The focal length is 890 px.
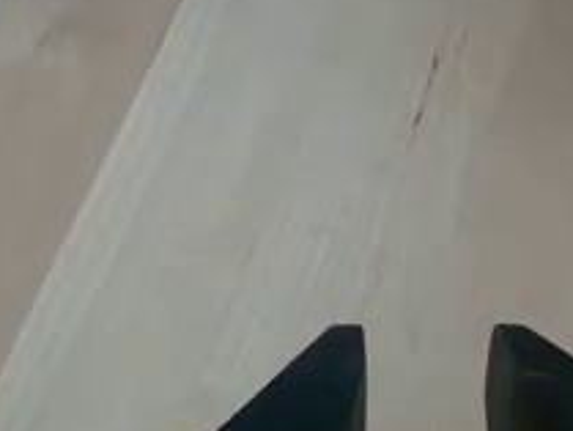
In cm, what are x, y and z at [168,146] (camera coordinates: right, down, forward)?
(-3.1, -1.8, 24.2)

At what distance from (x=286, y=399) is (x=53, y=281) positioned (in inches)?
6.31

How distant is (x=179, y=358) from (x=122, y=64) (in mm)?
84

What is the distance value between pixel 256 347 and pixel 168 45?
8.9 centimetres

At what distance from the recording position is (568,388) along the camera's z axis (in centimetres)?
8.4

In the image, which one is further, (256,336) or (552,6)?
(552,6)

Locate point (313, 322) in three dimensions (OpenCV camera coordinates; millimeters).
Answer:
(7, 27, 225)

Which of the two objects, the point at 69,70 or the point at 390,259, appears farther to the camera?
the point at 69,70

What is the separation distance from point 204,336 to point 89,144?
0.203 ft

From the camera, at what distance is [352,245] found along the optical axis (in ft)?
0.758

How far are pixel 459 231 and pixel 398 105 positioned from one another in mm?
39

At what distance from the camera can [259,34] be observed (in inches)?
9.91

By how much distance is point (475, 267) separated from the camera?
22.8cm

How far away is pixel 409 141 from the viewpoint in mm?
240

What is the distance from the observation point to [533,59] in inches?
9.67

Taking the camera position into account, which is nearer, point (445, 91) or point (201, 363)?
point (201, 363)

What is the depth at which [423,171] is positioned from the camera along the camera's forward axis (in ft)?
0.777

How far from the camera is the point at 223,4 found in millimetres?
255

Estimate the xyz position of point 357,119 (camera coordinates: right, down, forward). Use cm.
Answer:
(2.0, -2.6, 24.2)

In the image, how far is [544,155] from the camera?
0.237 meters

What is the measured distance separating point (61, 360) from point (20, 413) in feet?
0.051
